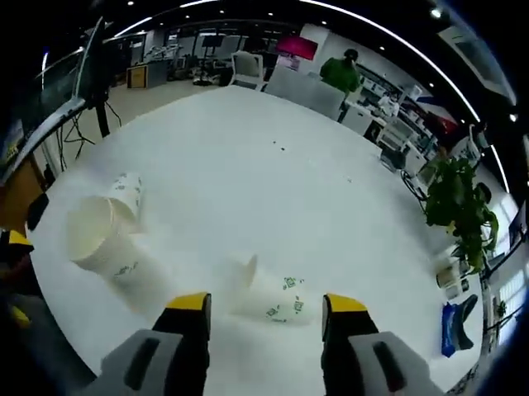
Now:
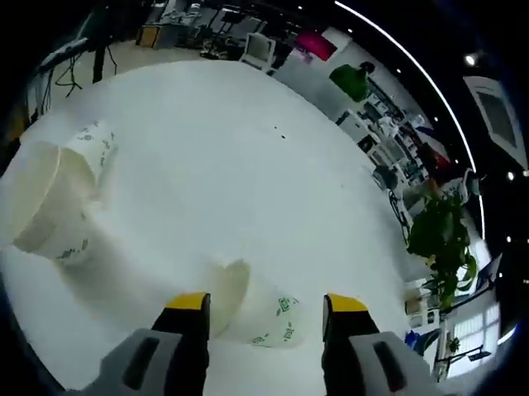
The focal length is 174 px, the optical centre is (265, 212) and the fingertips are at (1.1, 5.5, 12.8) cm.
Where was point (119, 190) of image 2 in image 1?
[155, 221]
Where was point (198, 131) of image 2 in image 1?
[209, 161]
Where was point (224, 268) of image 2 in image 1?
[245, 266]
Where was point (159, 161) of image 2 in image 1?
[183, 191]
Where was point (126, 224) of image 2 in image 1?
[164, 245]
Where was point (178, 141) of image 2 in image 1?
[195, 172]
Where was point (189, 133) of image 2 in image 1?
[202, 164]
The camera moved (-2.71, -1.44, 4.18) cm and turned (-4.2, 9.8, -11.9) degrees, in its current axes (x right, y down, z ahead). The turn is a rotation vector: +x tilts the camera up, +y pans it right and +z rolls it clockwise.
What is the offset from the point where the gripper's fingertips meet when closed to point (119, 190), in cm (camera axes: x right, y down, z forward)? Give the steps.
In image 1: (155, 221)
Lens distortion: too large to triangulate
Depth ≈ 14.8 cm
Right of the camera ≈ -16.9 cm
Down from the camera ≈ -2.5 cm
From the fingertips = (right, down, depth) - fingertips = (-16.9, -2.5, 14.8) - (1.1, 5.5, 12.8) = (-18.0, -8.0, 2.0) cm
Between the fingers? no
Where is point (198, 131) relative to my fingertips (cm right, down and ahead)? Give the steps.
In image 1: (209, 161)
Lens distortion: too large to triangulate
Depth ≈ 25.8 cm
Right of the camera ≈ -11.3 cm
Down from the camera ≈ -13.8 cm
From the fingertips = (right, down, depth) - fingertips = (-11.3, -13.8, 25.8) - (1.1, 5.5, 12.8) = (-12.4, -19.3, 13.0) cm
Between the fingers? no
